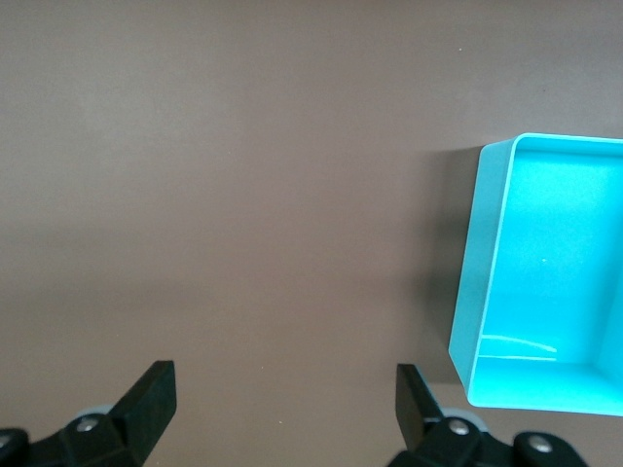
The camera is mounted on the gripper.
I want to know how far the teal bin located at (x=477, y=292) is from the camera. I'd estimate 456 millimeters.
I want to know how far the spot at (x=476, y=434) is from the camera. I'd estimate 101 millimeters.
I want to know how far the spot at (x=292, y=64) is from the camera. I'd estimate 470 millimeters.
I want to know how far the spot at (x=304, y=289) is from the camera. I'd estimate 530 millimeters.
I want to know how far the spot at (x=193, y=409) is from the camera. I'd estimate 572 millimeters.
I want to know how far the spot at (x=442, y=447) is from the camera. I'd estimate 96 millimeters.
